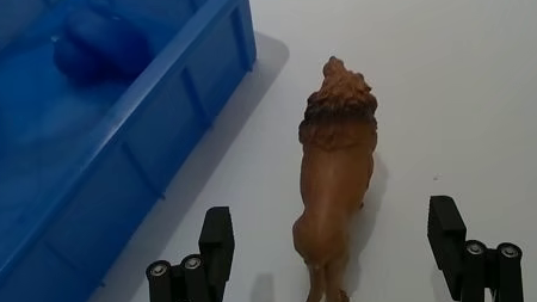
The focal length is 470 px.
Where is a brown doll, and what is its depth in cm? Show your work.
Pixel: (338, 127)
Edge pixels: (301, 185), (367, 189)
Apparent size = √((367 − 301)² + (189 − 185)²) = 66 px
Real size ≈ 2.8 cm
Depth = focal length × real size / apparent size = 470 × 2.8 / 66 = 19.9 cm
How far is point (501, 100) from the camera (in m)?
0.274
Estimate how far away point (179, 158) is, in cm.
24.4
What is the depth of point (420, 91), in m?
0.281
